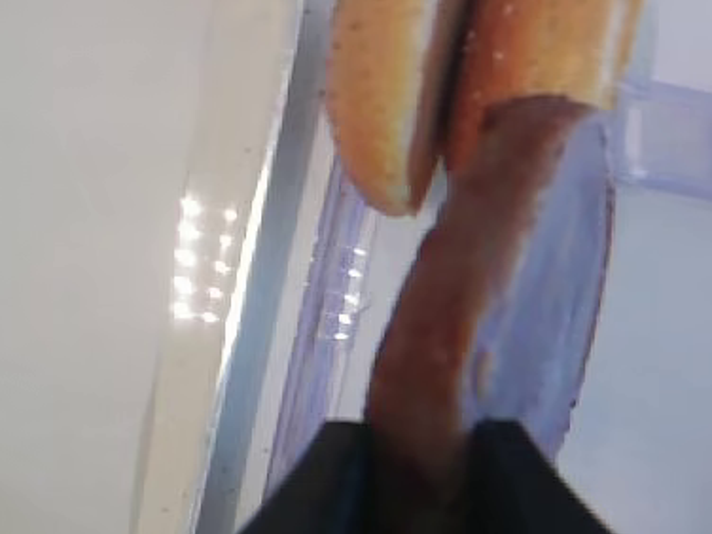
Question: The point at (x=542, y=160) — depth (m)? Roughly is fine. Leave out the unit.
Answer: 0.12

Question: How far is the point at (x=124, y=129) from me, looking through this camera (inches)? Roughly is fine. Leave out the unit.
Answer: 12

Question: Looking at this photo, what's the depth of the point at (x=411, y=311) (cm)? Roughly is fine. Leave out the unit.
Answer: 12

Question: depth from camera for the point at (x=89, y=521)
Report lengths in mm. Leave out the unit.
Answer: 314

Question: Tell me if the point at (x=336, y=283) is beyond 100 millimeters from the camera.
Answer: Yes

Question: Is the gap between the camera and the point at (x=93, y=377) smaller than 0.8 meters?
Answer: Yes

